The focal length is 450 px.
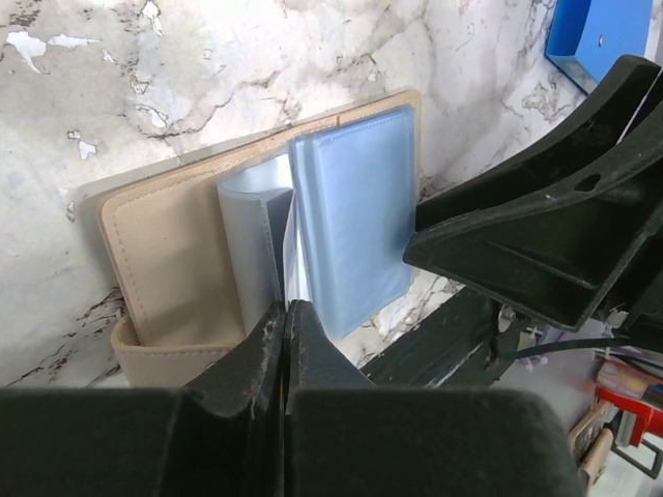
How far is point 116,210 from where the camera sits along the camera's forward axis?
0.425 feet

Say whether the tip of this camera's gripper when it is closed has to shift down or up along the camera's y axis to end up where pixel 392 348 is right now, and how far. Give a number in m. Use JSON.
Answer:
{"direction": "down", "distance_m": 0.040}

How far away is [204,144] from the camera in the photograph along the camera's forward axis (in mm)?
149

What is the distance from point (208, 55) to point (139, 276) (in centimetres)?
7.4

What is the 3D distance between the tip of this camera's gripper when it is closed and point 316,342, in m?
0.046

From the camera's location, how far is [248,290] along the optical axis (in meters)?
0.158

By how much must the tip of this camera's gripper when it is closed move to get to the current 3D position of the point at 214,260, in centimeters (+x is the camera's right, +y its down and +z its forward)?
(-2.9, -1.6, 1.1)

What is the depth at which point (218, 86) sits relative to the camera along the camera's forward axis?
0.147 m

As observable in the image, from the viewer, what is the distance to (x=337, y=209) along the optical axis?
18.7 centimetres

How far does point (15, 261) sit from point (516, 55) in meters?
0.293

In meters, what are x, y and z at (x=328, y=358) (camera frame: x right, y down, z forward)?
(-0.001, 0.023, 0.093)

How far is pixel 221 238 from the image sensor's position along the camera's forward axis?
15.9cm

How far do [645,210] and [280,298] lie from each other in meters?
0.135

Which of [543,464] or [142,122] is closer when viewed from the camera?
[543,464]

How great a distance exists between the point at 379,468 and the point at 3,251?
4.90 inches

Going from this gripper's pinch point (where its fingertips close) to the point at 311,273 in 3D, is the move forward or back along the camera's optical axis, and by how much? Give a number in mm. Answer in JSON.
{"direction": "forward", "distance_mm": 42}

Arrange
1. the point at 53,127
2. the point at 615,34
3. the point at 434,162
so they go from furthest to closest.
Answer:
the point at 615,34, the point at 434,162, the point at 53,127

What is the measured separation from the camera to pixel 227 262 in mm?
164

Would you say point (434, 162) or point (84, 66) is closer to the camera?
point (84, 66)

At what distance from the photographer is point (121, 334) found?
0.136 meters

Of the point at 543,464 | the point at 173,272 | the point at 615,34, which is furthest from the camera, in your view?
the point at 615,34

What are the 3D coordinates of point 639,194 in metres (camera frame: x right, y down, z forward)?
(0.111, -0.020, 0.165)

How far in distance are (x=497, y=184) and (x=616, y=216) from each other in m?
0.059

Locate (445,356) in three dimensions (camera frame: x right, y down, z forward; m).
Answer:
(0.082, 0.078, 0.324)

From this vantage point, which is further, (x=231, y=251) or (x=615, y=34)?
(x=615, y=34)

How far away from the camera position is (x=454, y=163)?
10.50 inches

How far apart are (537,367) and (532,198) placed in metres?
0.367
